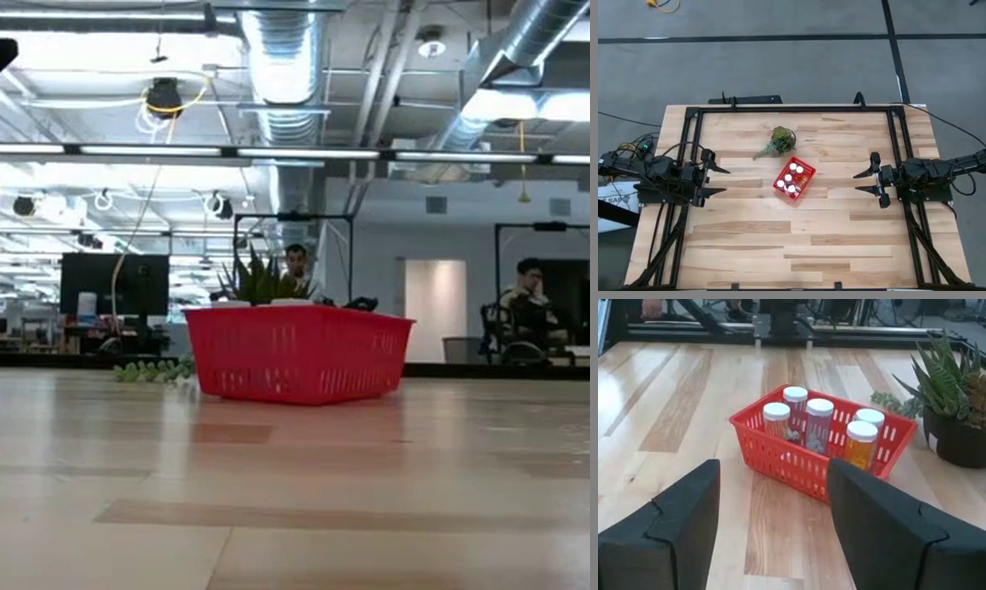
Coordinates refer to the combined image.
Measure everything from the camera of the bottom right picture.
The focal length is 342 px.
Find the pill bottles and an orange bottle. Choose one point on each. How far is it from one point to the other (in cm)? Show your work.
Pill bottles: at (821, 422), depth ≈ 35.0 cm
Orange bottle: at (860, 445), depth ≈ 30.2 cm
Difference in the image plane ≈ 3.0 cm
Depth difference = 35.0 − 30.2 = 4.8 cm
Distance = √(difference in the image plane² + depth difference²) = √(3.0² + 4.8²) = 5.7 cm
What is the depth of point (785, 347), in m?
0.73
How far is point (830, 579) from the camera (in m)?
0.25
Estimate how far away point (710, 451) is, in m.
0.39
